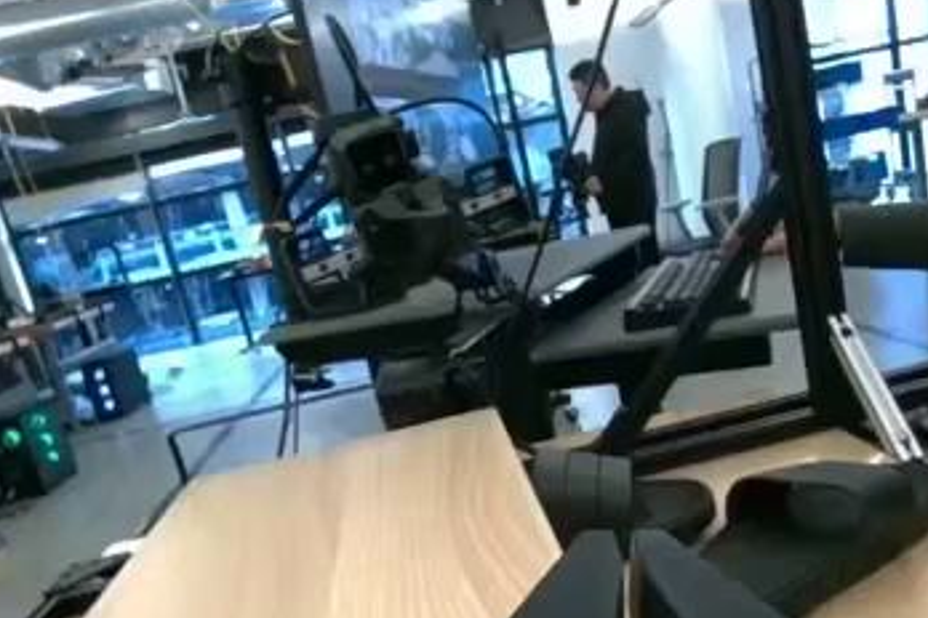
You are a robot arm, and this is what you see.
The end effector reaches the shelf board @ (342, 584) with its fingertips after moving 85 millimeters left, 123 millimeters down and 194 millimeters forward.
